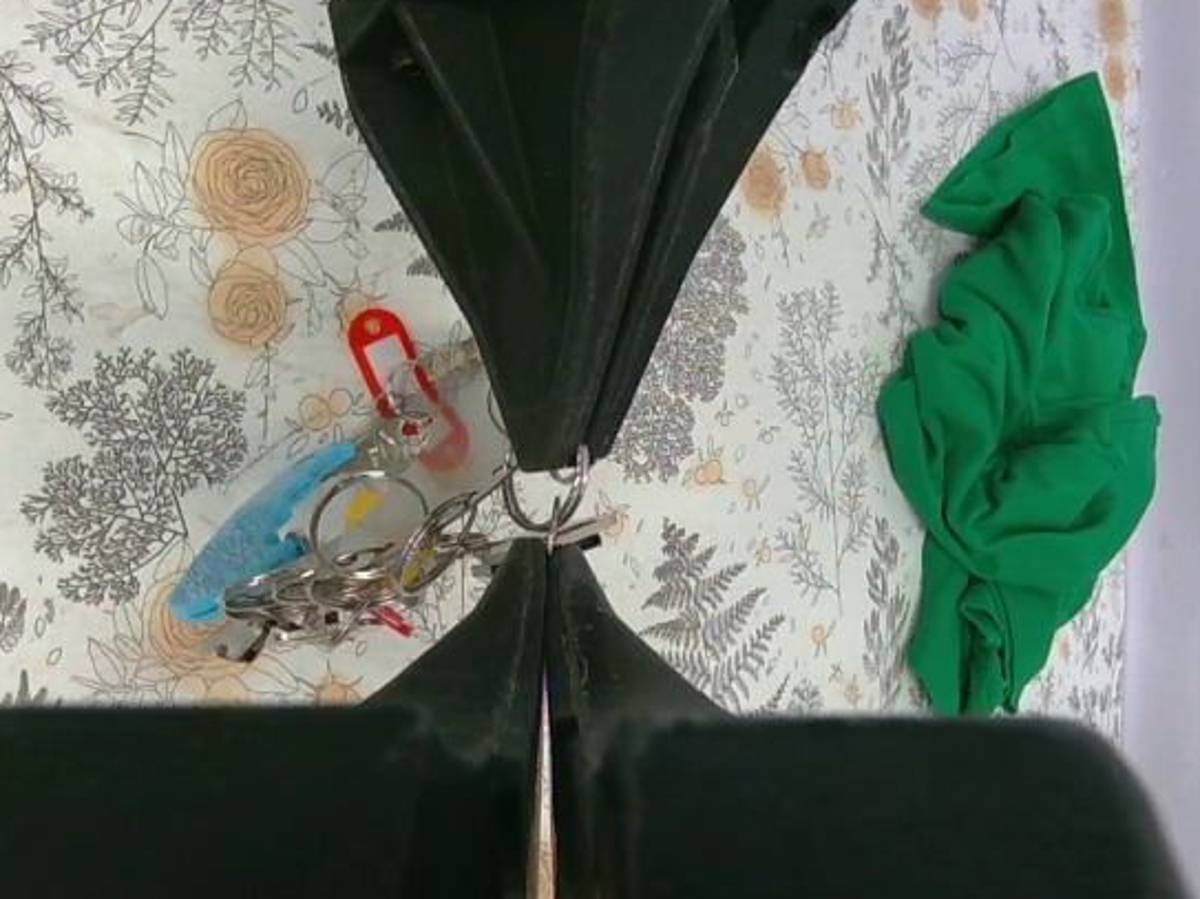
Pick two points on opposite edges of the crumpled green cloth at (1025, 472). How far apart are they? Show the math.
Real size ≈ 29.5 cm
Edges: (985, 137), (1047, 654)
Size in pixels = √((1047 - 985)² + (654 - 137)²) = 521 px
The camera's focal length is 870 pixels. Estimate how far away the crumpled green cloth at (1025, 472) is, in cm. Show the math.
Depth = focal length · real size / size in pixels = 870 · 29.5 / 521 = 49.3 cm
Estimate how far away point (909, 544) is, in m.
0.467
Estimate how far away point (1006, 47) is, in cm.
51.1
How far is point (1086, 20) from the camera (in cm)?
55.5
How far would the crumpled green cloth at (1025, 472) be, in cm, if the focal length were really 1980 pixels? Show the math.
Depth = focal length · real size / size in pixels = 1980 · 29.5 / 521 = 112.1 cm
